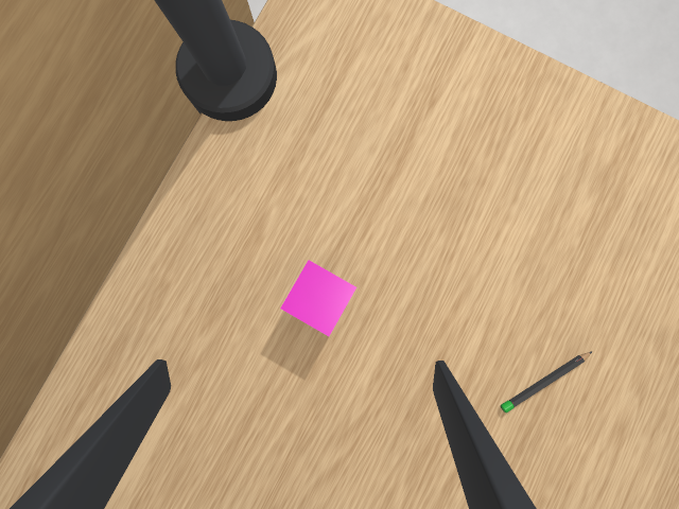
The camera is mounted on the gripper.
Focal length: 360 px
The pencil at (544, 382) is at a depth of 32.0 cm.
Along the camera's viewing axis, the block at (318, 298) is 28.8 cm out.
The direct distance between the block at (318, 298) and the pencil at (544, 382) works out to 21.3 cm.
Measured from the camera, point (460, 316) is 33.1 cm away.
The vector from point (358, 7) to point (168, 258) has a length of 30.2 cm.
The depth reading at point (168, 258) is 33.4 cm.
